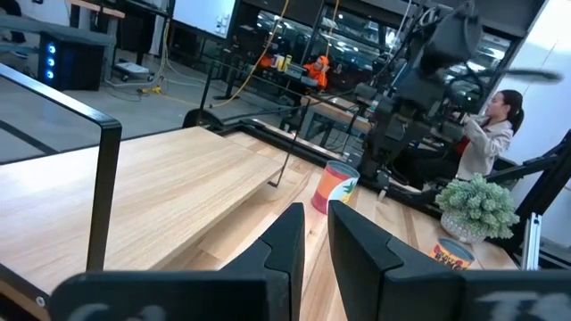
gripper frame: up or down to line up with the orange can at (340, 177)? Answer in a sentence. It's down.
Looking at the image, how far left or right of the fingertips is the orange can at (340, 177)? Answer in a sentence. I'd say 3.1 inches right.
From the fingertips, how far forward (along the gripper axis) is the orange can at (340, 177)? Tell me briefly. Approx. 14.6 inches.
